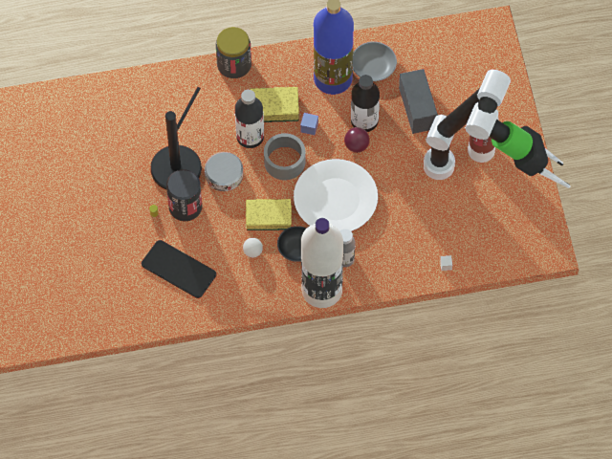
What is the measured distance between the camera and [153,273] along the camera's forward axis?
545.2 cm

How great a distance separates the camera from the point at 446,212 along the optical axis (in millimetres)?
5521

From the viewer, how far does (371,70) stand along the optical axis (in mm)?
5683

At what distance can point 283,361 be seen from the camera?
20.473 feet

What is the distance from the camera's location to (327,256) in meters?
5.21

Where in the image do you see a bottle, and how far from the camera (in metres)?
(249, 120), 5.487 metres

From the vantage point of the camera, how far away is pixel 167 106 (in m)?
5.65

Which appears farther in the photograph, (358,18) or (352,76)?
(358,18)

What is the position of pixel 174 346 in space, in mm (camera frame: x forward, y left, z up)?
(6261, 328, -292)

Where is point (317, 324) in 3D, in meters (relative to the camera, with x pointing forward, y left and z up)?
(6.286, -0.030, -0.238)

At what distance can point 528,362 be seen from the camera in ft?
20.46

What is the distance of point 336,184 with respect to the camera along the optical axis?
218.52 inches

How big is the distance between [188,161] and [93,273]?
339 mm

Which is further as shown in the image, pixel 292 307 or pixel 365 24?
pixel 365 24

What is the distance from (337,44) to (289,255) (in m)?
0.47

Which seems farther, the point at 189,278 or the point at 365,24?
the point at 365,24

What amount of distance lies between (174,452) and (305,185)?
930 mm

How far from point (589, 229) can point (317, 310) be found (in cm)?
122.3
